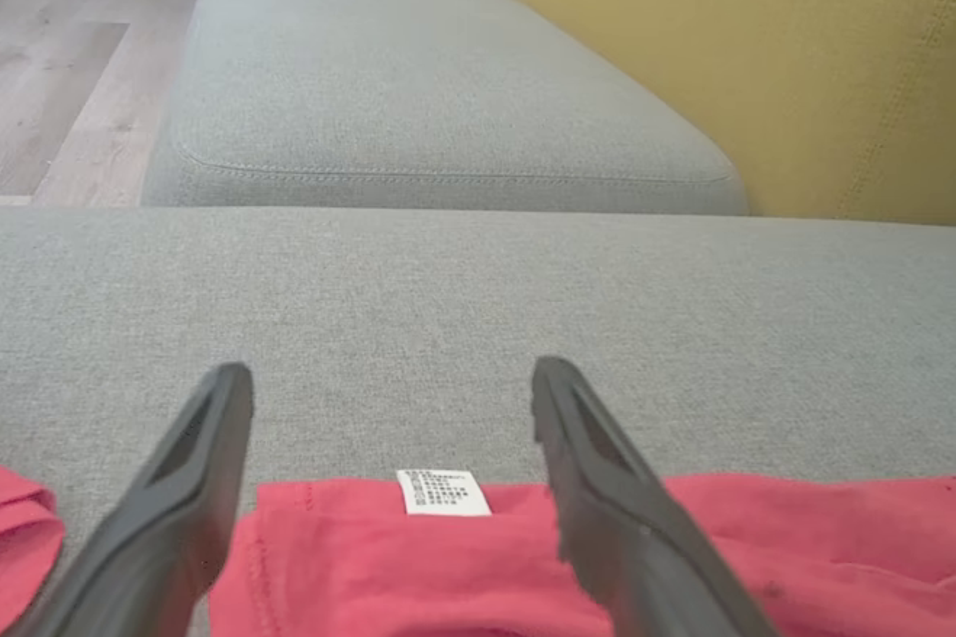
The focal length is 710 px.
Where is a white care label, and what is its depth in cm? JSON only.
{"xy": [441, 491], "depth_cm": 22.3}
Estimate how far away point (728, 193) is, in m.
0.668
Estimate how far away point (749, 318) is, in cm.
34.5
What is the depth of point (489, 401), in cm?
27.9
